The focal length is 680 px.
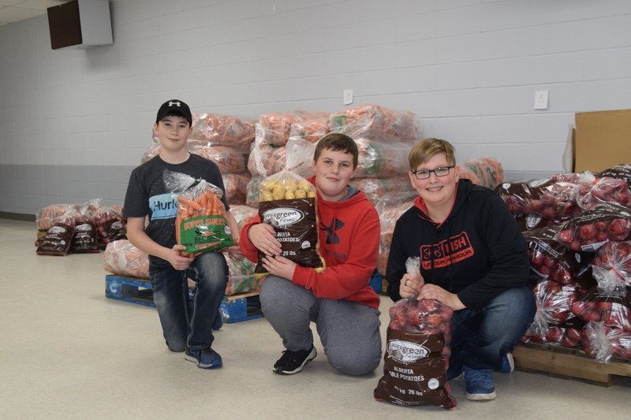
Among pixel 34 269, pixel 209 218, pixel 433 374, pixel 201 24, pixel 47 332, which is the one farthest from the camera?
pixel 201 24

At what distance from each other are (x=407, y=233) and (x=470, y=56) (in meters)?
2.98

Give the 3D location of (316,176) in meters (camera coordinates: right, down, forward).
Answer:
(0.01, -0.15, 2.93)

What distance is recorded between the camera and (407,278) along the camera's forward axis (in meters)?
2.54

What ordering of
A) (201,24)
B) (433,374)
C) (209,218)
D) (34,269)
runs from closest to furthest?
(433,374) → (209,218) → (34,269) → (201,24)

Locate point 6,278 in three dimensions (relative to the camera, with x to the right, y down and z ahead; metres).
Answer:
(-2.47, 0.55, 5.45)

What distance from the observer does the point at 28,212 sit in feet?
34.8

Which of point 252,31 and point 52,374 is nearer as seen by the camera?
point 52,374

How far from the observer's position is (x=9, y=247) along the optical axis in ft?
24.4

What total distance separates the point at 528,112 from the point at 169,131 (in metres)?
2.91

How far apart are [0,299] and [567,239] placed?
3.67m

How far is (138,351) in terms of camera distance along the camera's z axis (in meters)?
3.31

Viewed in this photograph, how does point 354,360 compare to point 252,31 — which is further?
point 252,31

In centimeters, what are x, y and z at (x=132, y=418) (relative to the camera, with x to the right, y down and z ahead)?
(-65, 74, 242)

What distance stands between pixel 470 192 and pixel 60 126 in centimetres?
842

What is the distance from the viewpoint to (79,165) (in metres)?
9.47

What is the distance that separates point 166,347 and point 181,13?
512 centimetres

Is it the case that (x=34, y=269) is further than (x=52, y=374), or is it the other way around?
(x=34, y=269)

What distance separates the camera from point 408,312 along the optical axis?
98.2 inches

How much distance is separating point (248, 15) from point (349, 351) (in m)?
4.83

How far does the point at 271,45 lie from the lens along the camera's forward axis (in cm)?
666

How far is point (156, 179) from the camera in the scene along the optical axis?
3.16 m

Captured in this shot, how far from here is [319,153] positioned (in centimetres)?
288
